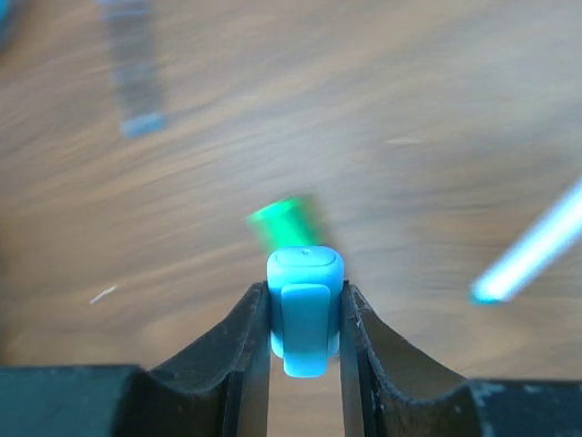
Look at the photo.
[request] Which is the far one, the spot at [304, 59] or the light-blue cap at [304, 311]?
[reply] The spot at [304, 59]
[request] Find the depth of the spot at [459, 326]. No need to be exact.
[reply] 10 inches
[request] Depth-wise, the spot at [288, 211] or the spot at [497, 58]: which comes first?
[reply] The spot at [497, 58]
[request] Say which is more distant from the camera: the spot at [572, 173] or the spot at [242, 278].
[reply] The spot at [242, 278]
